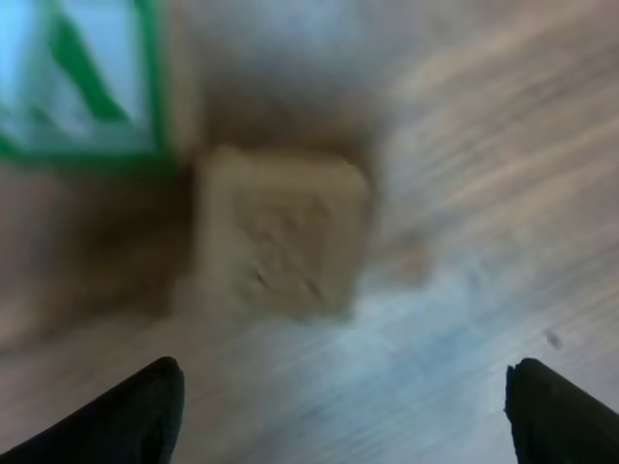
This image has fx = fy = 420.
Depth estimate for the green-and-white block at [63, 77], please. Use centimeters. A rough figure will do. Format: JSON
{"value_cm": 7}
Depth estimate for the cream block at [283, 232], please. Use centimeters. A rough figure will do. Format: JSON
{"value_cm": 8}
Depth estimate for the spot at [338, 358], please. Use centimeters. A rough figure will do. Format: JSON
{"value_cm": 13}
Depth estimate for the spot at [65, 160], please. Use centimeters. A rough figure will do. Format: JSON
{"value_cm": 8}
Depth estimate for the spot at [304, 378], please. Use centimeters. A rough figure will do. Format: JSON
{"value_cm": 13}
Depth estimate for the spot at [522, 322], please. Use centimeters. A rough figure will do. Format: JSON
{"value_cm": 13}
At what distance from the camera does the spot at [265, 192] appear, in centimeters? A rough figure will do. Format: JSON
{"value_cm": 8}
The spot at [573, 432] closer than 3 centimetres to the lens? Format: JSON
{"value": false}
